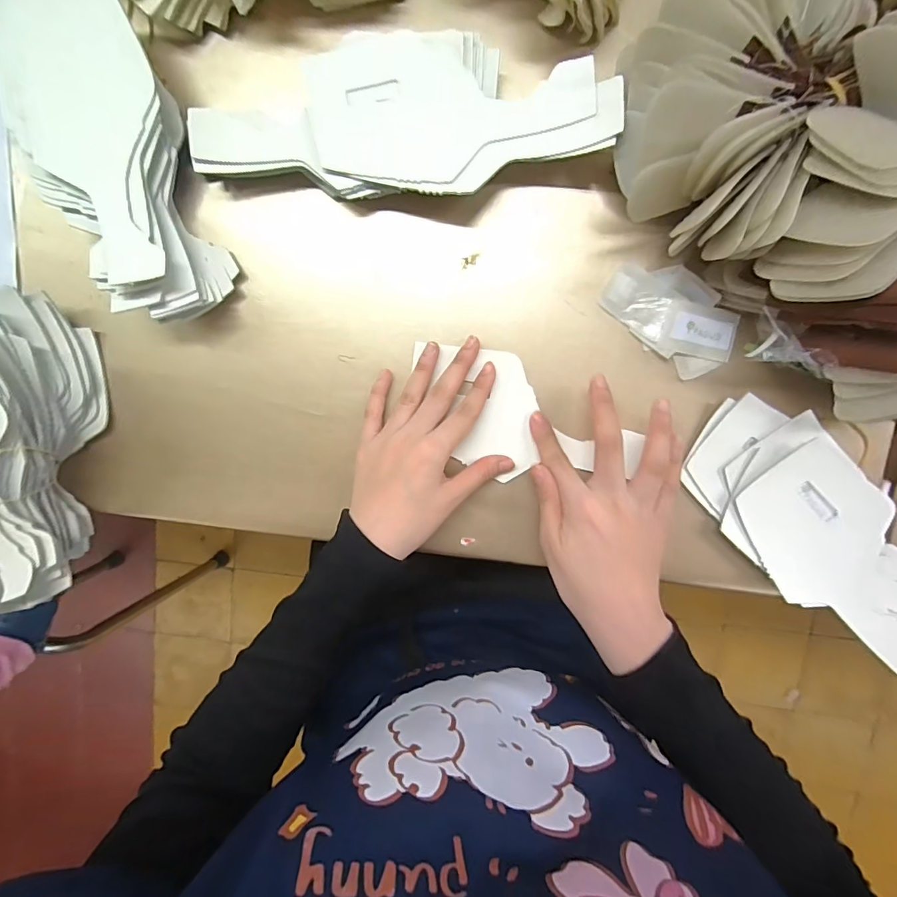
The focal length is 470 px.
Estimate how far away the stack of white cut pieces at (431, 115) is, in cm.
31.4
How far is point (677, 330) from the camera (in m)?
0.33
